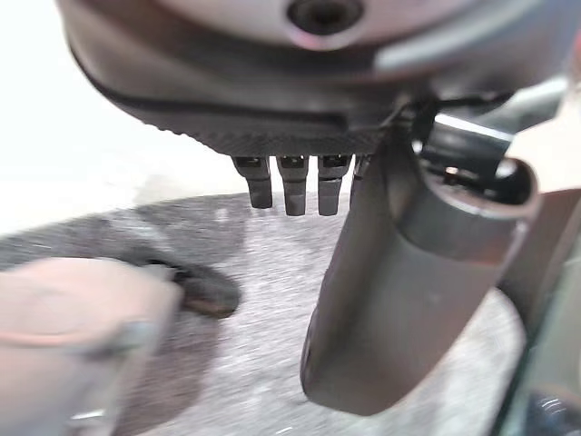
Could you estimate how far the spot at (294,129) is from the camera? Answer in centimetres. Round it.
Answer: 6
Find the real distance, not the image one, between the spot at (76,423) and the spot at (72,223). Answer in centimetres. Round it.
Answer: 36
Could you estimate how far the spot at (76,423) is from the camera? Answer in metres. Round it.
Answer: 0.14
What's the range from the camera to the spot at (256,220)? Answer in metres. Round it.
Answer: 0.52
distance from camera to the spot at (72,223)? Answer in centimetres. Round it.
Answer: 40
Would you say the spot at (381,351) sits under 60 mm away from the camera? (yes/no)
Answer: no
